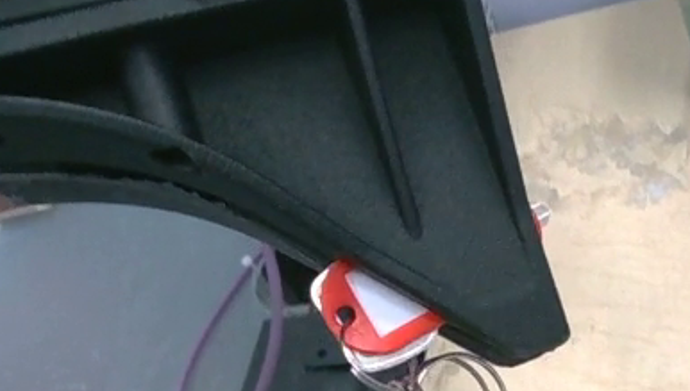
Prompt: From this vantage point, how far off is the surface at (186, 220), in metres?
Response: The depth of the surface at (186, 220) is 0.716 m.

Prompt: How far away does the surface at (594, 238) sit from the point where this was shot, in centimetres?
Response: Measured from the camera, the surface at (594, 238) is 49.7 cm away.

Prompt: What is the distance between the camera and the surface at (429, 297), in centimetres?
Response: In this image, the depth of the surface at (429, 297) is roughly 14.7 cm.

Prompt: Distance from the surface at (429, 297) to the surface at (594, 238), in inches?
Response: As the crow flies, the surface at (594, 238) to the surface at (429, 297) is 15.0 in.

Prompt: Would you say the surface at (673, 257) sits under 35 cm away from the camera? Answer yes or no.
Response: no

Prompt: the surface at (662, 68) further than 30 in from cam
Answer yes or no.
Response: no

